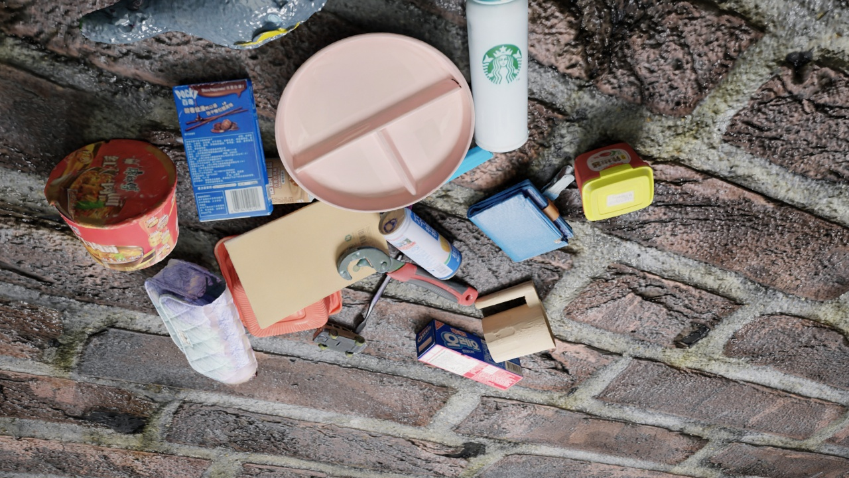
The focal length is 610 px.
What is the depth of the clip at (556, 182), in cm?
84.6
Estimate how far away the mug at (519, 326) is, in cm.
101.5
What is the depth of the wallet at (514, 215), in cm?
87.6
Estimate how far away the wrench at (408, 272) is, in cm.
91.7
